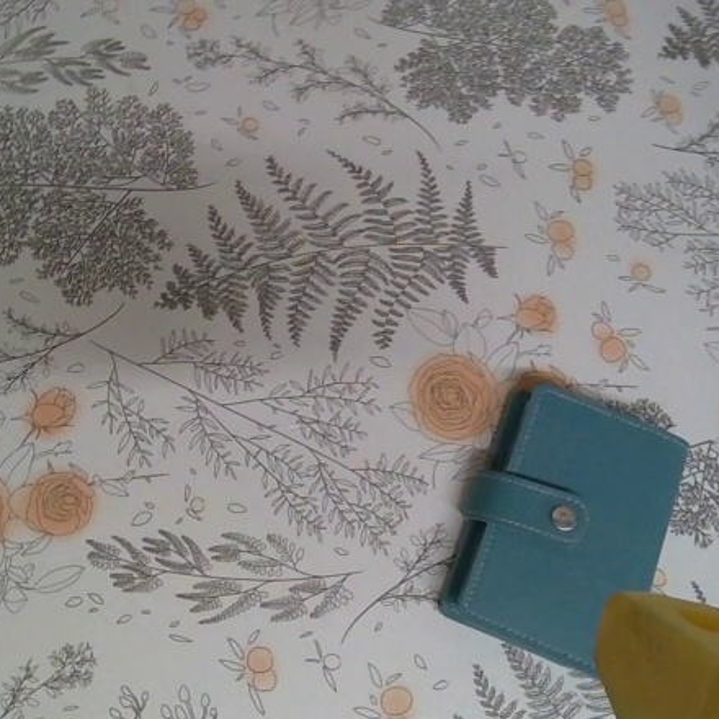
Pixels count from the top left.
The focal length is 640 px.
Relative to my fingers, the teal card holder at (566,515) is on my right.
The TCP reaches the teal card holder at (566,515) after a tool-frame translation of 116 mm to the right, 82 mm down and 136 mm forward.
